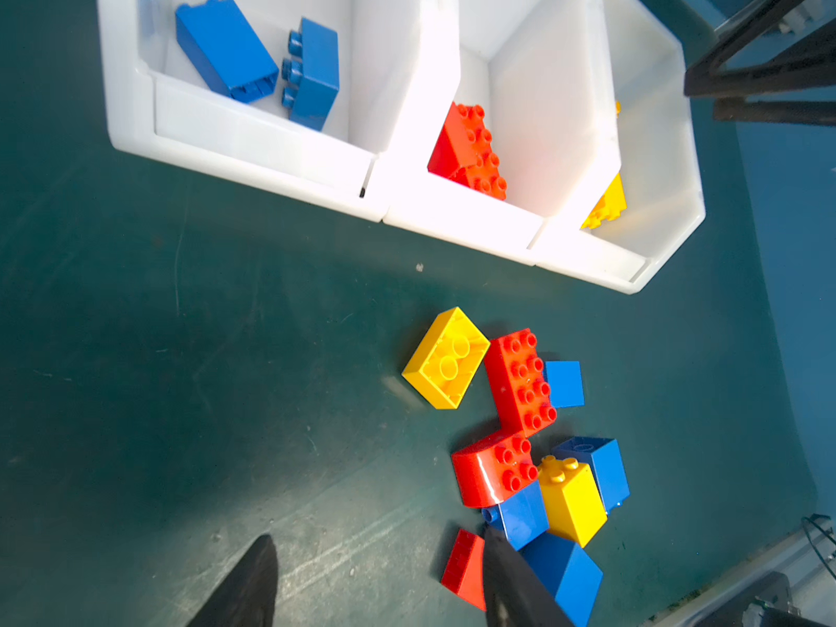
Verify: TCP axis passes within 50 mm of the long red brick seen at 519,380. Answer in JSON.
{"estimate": false}
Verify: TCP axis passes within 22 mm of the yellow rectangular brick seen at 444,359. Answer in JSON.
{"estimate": false}
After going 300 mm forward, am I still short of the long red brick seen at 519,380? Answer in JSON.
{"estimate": false}
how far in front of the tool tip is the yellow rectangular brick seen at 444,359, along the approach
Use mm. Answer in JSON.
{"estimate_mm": 112}
